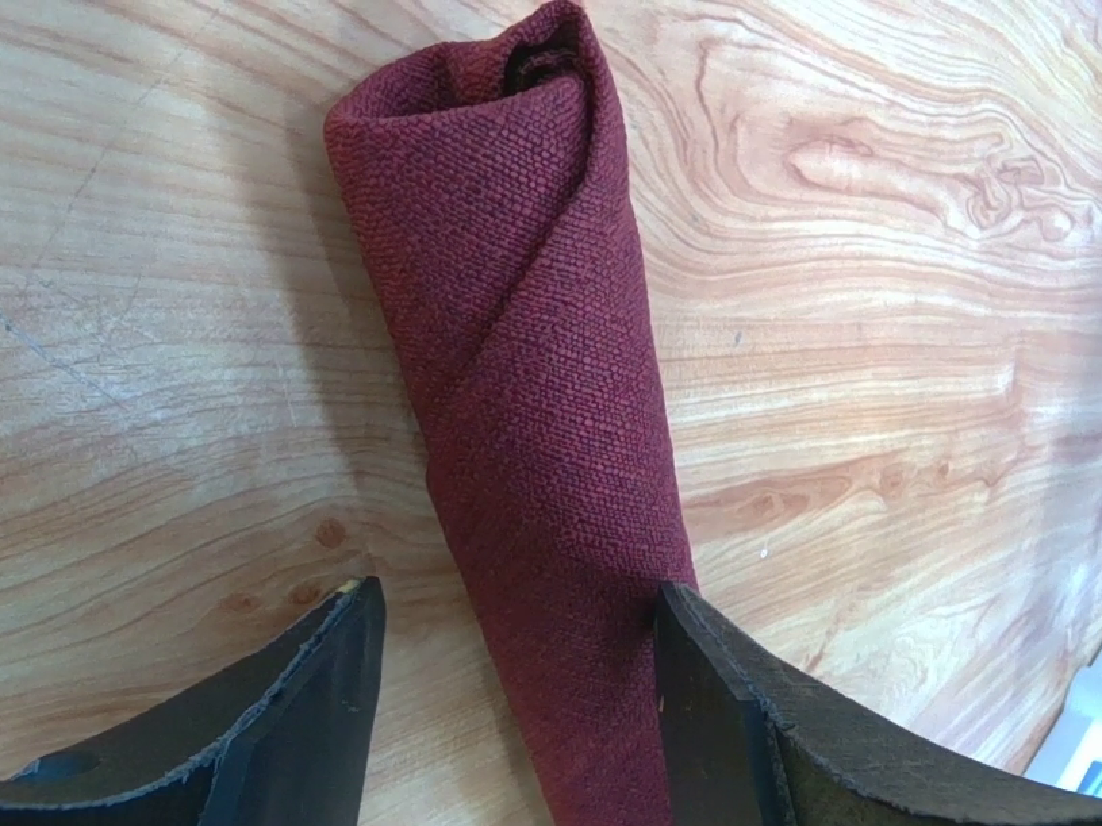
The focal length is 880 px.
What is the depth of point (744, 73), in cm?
20.5
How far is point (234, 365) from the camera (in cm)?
13.0
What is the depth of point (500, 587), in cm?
15.2
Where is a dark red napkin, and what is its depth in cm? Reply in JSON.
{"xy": [475, 133], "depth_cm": 12.1}
